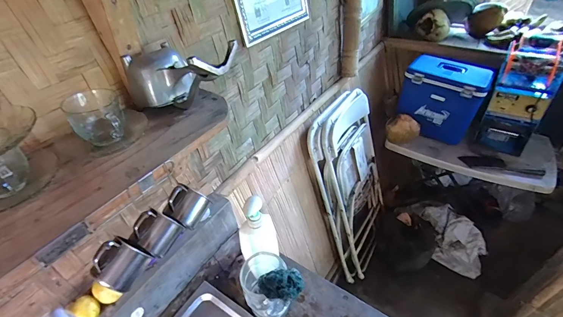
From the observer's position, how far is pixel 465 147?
1472mm

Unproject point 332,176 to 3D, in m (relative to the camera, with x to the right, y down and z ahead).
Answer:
(0.219, 0.077, 1.252)

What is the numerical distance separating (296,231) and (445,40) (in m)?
1.40

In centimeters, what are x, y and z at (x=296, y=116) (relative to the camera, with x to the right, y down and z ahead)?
(5.7, -16.5, 114.4)

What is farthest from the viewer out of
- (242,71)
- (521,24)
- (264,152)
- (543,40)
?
(521,24)

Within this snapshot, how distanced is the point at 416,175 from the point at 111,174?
1874 mm

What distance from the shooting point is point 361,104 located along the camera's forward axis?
4.531ft

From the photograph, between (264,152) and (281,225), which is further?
(281,225)

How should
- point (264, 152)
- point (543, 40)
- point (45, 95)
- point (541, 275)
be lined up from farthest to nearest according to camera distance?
point (543, 40), point (541, 275), point (264, 152), point (45, 95)

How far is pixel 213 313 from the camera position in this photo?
69.6 centimetres

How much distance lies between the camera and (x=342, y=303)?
2.249 ft

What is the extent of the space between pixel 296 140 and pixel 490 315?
49.25 inches

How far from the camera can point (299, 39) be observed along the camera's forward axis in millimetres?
1055

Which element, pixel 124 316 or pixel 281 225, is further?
pixel 281 225

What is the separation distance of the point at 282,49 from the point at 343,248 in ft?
3.27

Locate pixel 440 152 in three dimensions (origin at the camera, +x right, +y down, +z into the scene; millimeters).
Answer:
(796, -31, 1457)

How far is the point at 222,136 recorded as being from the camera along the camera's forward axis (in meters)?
0.85

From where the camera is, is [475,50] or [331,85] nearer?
[331,85]

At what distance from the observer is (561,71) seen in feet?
3.98

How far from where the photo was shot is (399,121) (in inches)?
58.93

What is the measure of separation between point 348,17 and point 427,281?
1369 mm

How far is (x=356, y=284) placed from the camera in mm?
1551

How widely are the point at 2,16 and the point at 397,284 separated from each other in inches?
68.47
